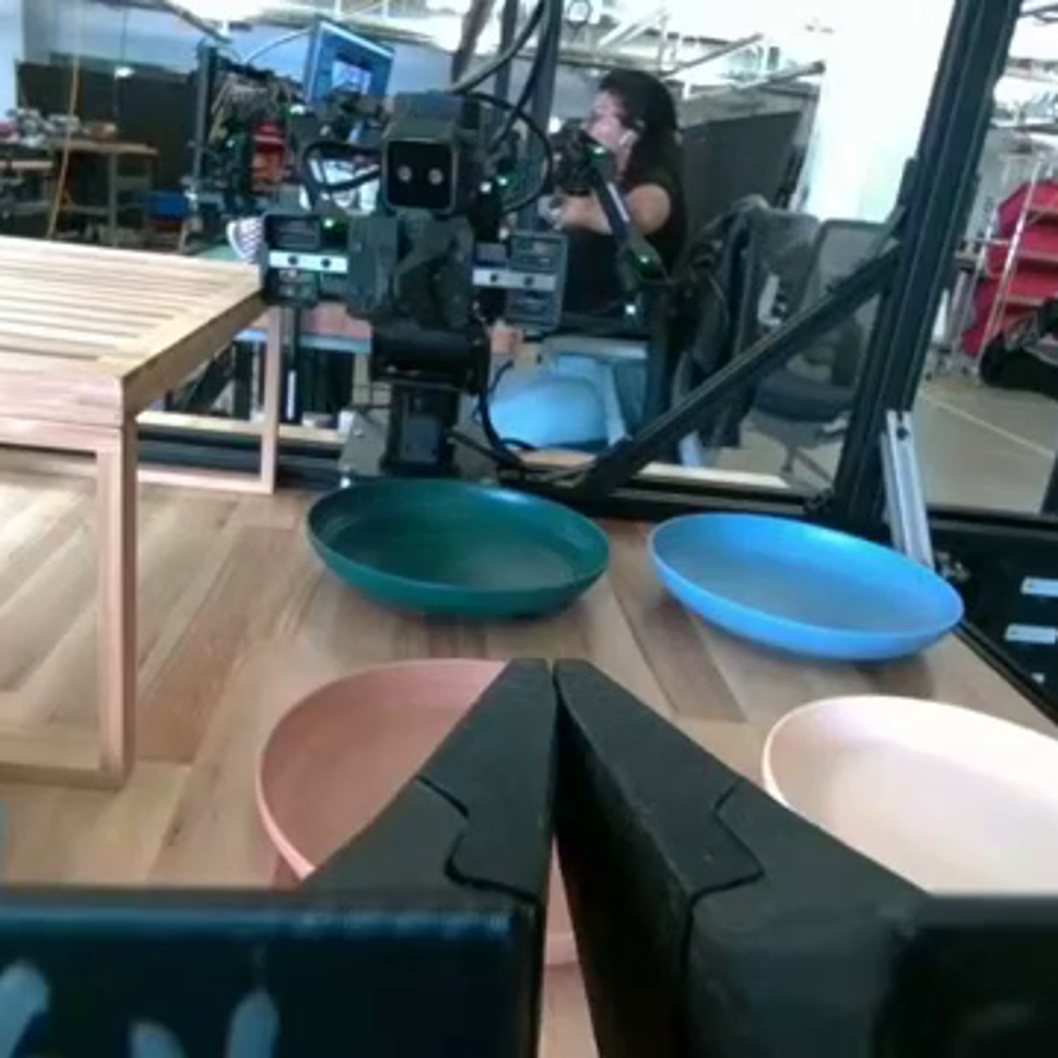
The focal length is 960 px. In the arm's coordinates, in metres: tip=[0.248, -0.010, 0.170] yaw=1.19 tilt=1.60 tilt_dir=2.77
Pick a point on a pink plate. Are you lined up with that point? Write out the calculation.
Pink plate: pixel (354, 739)
Spot straight below the gripper: below the image
Gap right in the image: about -0.050 m
Gap up in the image: about 0.283 m
Image right, in the arm's axes = (cos(yaw), sin(yaw)) = (cos(1.19), sin(1.19)) = (0.372, 0.928)
Image up, in the arm's axes = (-sin(yaw), cos(yaw)) = (-0.928, 0.372)
Move = gap right * image right + gap up * image up = -0.050 * (0.372, 0.928) + 0.283 * (-0.928, 0.372) = (-0.281, 0.059) m
New position = tip + move = (0.248, -0.010) + (-0.281, 0.059) = (-0.033, 0.049) m
Distance to move = sqrt((-0.281)^2 + 0.059^2) = 0.287 m
Lined up (within 0.02 m)? 0.287 >= 0.02, so no
